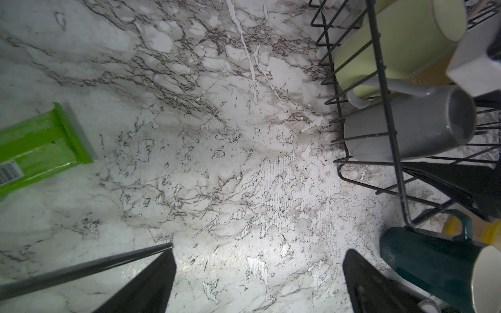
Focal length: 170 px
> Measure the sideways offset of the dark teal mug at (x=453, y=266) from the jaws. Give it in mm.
238 to the right
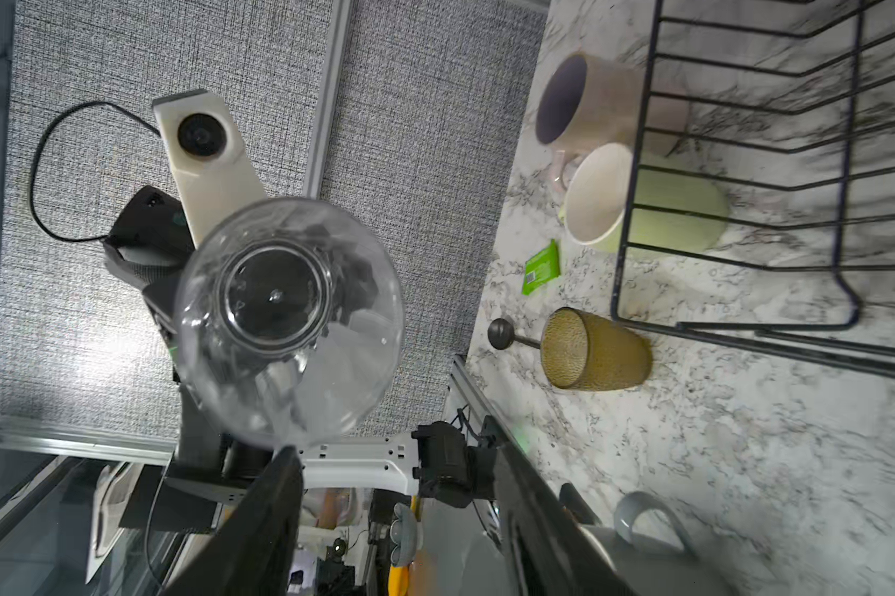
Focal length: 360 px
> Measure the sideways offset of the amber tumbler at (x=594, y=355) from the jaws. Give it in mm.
179 to the right
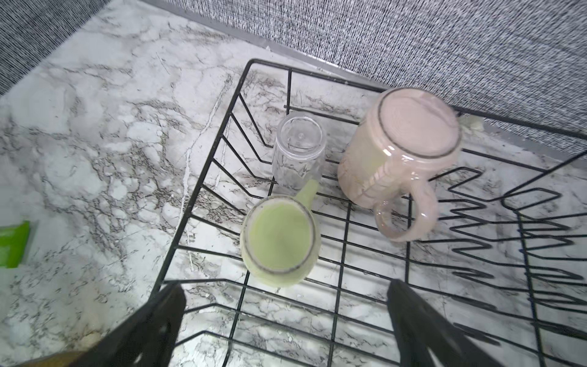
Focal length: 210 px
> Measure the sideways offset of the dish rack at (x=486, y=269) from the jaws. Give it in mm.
271 to the right
